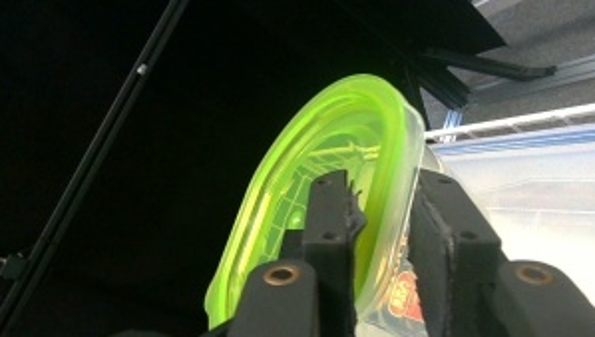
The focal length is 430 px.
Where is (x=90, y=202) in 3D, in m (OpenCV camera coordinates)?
(-0.499, 0.084, 1.108)

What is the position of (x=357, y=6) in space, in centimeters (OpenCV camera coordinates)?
(19.1, -50.6, 135.8)

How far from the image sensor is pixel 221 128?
1264 mm

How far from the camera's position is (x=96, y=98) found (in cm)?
110.4

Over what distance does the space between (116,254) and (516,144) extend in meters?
1.141

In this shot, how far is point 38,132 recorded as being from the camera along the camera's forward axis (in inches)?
41.10

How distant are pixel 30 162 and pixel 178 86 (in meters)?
0.384

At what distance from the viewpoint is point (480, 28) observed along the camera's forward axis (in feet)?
4.203

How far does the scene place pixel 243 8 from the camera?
1.295 metres

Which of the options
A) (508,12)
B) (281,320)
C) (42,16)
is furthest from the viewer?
(508,12)

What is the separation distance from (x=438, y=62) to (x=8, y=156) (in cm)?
125.2

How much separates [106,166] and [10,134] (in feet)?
0.656

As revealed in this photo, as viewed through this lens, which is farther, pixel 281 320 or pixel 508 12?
pixel 508 12

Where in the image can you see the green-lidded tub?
(379, 120)

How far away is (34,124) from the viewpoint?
3.414ft

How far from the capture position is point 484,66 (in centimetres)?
135.6

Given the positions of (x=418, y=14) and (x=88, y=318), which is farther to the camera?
(x=418, y=14)

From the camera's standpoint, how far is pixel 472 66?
4.525 ft
